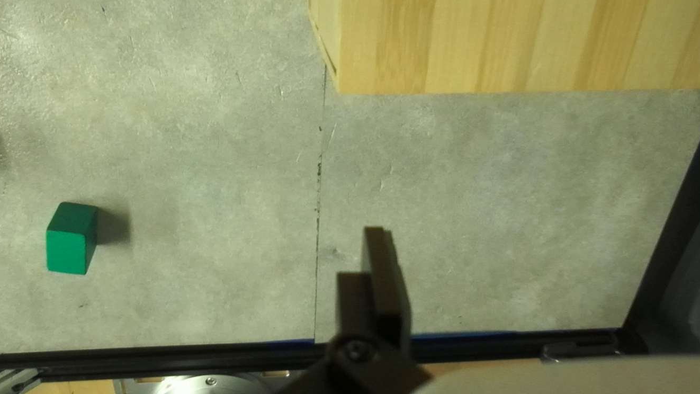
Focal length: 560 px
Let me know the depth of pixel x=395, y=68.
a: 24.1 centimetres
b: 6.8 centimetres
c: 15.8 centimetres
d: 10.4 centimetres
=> a
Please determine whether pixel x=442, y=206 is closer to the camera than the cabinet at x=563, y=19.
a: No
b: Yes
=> a
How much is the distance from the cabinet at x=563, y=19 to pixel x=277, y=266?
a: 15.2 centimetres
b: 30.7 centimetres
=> b
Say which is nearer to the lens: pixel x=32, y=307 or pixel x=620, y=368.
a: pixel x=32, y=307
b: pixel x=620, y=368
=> b
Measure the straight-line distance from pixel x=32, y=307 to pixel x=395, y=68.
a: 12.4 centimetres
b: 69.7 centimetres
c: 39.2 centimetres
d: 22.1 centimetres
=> c
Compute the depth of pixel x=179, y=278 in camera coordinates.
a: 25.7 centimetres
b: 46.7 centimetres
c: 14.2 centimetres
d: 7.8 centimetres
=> b
